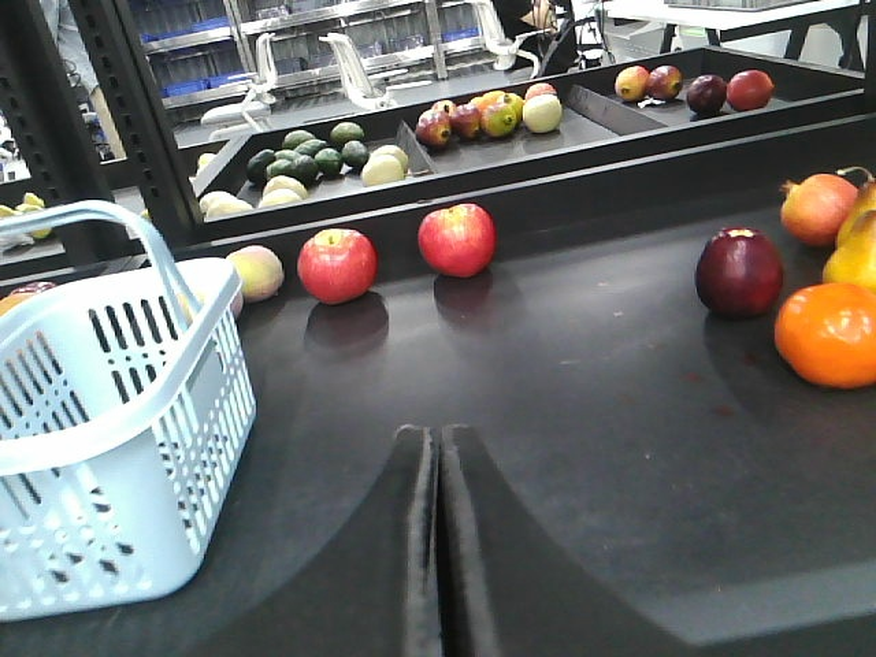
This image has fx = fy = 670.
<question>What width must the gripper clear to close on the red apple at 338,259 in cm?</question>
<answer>9.7 centimetres.</answer>
